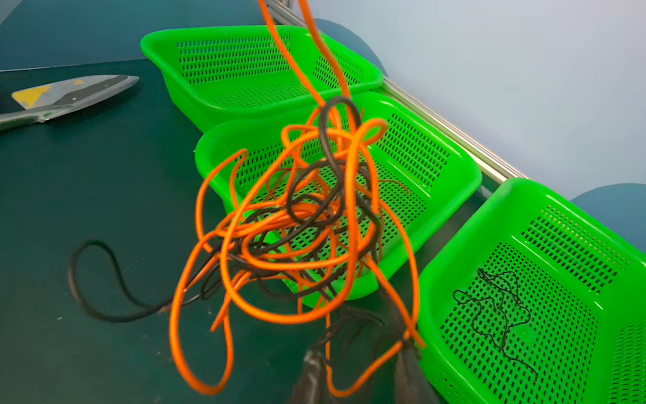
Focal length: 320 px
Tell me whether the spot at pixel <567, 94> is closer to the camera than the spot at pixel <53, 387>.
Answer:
No.
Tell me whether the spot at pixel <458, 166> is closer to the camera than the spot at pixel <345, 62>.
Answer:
Yes.
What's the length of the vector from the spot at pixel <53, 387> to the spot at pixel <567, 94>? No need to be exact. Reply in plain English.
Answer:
Looks like 716 mm.
